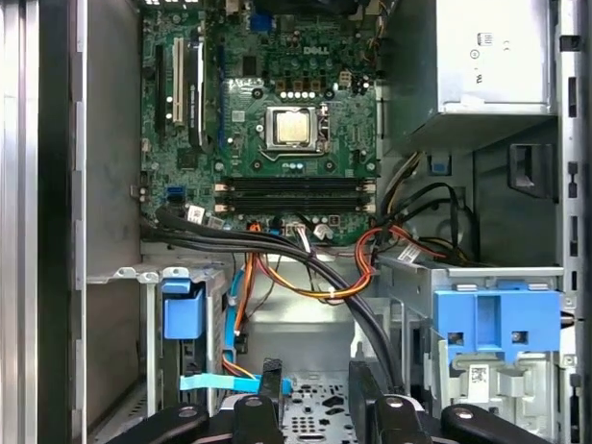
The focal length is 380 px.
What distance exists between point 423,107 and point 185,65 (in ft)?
0.79

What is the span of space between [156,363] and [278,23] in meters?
0.34

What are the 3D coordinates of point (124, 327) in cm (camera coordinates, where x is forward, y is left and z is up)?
(35.6, 16.2, -9.9)

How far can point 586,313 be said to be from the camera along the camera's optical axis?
0.810 ft

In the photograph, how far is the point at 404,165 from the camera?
389 millimetres

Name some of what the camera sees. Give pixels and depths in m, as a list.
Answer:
- blue-railed silver-grey disk [496,322]: 0.247 m

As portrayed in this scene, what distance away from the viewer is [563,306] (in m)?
0.25

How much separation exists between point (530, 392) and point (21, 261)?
480mm

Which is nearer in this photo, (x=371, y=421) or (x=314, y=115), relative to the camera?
(x=371, y=421)

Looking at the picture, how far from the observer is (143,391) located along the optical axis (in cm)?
34.0

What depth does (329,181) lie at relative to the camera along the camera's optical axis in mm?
391

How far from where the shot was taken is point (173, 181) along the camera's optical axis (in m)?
0.39

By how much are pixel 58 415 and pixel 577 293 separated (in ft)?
1.12

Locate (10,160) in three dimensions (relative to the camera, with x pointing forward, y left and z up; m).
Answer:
(0.403, 0.307, 0.066)

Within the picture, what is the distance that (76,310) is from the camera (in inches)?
9.36

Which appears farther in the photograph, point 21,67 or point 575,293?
point 21,67

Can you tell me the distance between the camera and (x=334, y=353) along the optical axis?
409mm

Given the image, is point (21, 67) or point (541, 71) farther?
point (21, 67)
